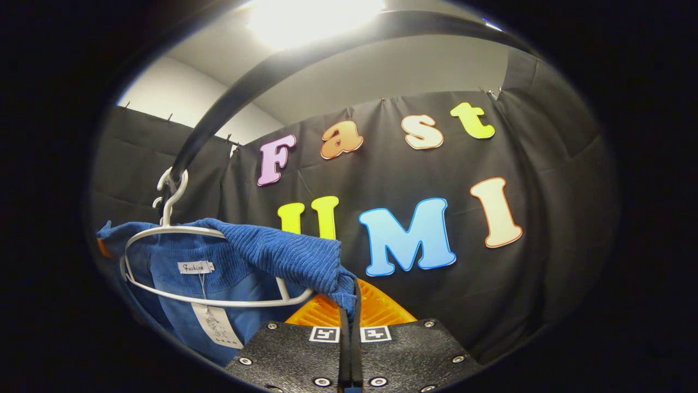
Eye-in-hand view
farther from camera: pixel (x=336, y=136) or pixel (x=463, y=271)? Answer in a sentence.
My answer is pixel (x=336, y=136).
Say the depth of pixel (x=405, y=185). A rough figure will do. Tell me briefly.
Close to 0.69 m.
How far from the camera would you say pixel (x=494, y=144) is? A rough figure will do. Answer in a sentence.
The depth is 0.57 m.
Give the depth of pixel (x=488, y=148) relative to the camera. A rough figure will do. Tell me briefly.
Around 0.58 m.
